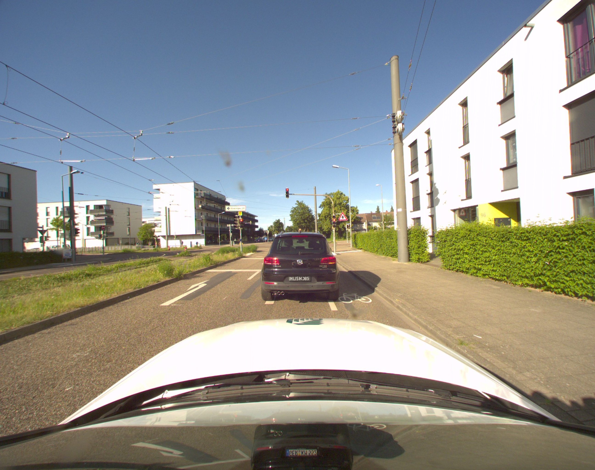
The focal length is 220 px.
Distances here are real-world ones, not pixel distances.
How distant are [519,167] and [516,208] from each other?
8.09 feet

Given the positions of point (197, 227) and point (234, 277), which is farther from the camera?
point (197, 227)

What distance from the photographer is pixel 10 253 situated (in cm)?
1695

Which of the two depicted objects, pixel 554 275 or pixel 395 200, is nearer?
pixel 554 275

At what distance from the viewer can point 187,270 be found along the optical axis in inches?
377

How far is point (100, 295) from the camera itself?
5.62 m

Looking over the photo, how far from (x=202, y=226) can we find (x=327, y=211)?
1375 inches

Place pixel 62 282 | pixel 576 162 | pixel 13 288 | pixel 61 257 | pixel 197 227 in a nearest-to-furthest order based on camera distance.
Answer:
pixel 576 162 → pixel 13 288 → pixel 62 282 → pixel 61 257 → pixel 197 227

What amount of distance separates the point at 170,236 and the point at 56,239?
1217 inches

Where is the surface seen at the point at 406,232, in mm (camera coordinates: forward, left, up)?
(10669, -5019, 53)

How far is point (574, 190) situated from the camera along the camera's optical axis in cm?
709

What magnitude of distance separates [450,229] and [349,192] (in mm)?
16395

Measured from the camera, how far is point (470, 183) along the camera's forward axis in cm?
1171

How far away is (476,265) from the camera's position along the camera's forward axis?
263 inches

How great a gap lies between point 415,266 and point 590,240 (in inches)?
207

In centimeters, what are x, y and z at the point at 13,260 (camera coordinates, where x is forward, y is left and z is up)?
(1707, 2208, -202)

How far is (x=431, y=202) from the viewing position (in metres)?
14.9

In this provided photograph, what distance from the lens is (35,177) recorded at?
872 inches

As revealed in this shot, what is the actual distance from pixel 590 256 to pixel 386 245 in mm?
9390

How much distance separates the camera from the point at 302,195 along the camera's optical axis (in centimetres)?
1976

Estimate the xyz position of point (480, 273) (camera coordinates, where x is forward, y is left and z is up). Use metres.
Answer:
(6.73, -5.41, -1.18)

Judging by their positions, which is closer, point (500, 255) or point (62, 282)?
point (500, 255)

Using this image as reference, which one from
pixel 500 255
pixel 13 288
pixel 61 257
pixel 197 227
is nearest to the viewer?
pixel 500 255
